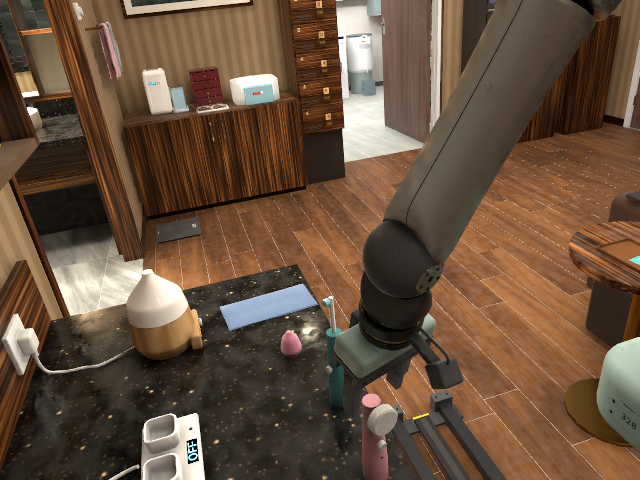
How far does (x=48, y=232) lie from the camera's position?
3.508 m

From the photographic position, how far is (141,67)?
138.37 inches

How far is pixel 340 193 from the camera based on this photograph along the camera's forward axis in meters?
3.691

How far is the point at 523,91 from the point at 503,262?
238.3cm

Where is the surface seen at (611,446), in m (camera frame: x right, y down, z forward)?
(0.929, 0.658, 1.560)

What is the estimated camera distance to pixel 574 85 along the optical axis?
4258mm

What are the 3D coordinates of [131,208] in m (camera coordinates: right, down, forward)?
(-1.156, -0.193, 3.005)

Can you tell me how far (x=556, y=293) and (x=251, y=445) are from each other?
1.981 m

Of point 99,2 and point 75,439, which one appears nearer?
point 75,439

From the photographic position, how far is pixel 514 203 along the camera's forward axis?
3.251 meters

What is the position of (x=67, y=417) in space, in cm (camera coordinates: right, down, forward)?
(-43.7, 30.7, 84.8)

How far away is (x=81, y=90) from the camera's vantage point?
2.558 m

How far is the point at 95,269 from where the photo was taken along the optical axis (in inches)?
116.62

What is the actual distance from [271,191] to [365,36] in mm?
3925

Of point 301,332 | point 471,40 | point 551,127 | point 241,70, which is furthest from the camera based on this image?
point 551,127

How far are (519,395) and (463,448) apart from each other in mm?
337

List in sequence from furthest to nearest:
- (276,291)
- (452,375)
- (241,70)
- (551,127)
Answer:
(551,127) → (241,70) → (276,291) → (452,375)

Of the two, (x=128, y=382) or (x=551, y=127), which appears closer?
(x=128, y=382)

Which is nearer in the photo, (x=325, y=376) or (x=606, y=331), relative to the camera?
(x=325, y=376)

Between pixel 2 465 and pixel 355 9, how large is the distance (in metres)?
7.144

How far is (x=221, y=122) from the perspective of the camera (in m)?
3.358

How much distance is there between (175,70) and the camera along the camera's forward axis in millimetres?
3588

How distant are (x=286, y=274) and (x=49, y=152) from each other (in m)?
2.177
